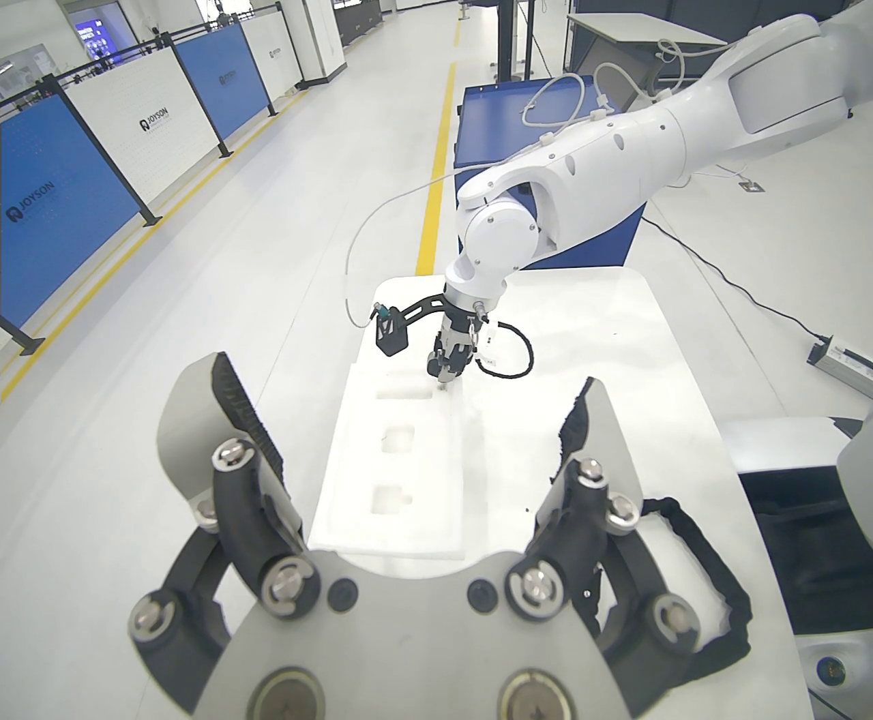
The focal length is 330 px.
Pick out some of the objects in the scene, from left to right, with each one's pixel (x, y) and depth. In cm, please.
1. white barrier panel: [144, 112], 261.5 cm
2. blue barrier panel: [222, 68], 337.8 cm
3. white barrier panel: [267, 37], 408.0 cm
4. white foam tray: [393, 486], 46.6 cm
5. blue barrier panel: [491, 129], 78.5 cm
6. grey table: [629, 41], 158.4 cm

